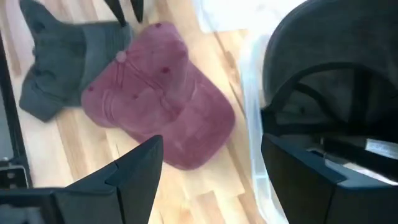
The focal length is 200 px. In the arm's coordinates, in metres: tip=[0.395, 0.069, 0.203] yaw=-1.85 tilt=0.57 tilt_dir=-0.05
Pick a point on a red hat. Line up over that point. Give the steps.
Red hat: at (162, 102)
Where the gripper would land: (225, 151)
Error right in the image ≈ -0.090 m
Error up in the image ≈ 0.070 m
Image right, in the arm's axes = (cos(yaw), sin(yaw)) = (cos(-1.85), sin(-1.85)) = (-0.276, -0.961)
Image up, in the arm's axes = (-sin(yaw), cos(yaw)) = (0.961, -0.276)
Move = error right × image right + error up × image up = -0.090 × (-0.276, -0.961) + 0.070 × (0.961, -0.276) = (0.092, 0.067) m
Goal = tip + move = (0.395, 0.069) + (0.092, 0.067) = (0.487, 0.136) m
Distance to move = √(0.092² + 0.067²) = 0.114 m
Lined up before the move (within 0.02 m)? 0.114 ≥ 0.02, so no
